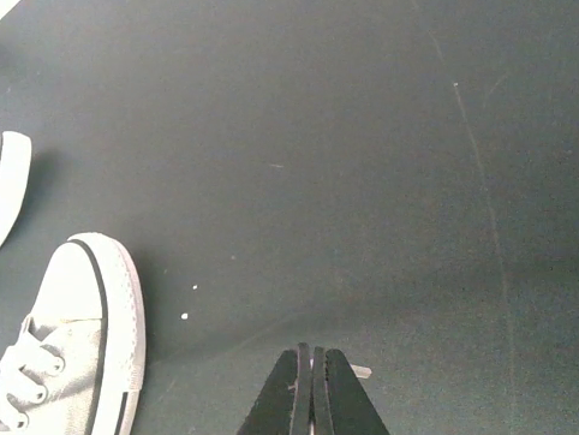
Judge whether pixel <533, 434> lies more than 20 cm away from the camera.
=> nope
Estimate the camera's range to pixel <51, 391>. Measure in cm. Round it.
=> Looks like 26 cm.
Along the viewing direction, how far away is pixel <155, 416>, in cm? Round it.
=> Roughly 27 cm from the viewpoint.
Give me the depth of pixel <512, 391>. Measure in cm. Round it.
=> About 16 cm.
